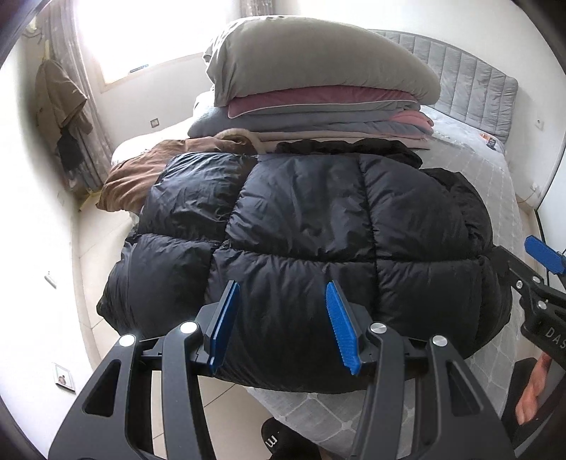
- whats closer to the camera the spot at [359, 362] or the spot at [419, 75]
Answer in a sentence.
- Of the spot at [359, 362] and the spot at [419, 75], the shallower in depth is the spot at [359, 362].
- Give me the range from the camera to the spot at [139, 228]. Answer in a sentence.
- Relative to the camera, the spot at [139, 228] sits at a depth of 28.1 centimetres.
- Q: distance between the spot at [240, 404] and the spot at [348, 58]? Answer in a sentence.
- distance from the spot at [240, 404] to the spot at [348, 58] is roughly 116.3 centimetres
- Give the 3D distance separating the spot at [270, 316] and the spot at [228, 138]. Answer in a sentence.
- The straight-line distance between the spot at [270, 316] and the spot at [228, 138] is 55.0 centimetres.
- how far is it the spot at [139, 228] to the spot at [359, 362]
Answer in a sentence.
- The estimated distance from the spot at [359, 362] to the spot at [139, 228] is 33.1 centimetres.
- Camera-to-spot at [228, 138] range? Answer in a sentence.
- As far as I can tell, the spot at [228, 138] is 58.6 centimetres from the camera.
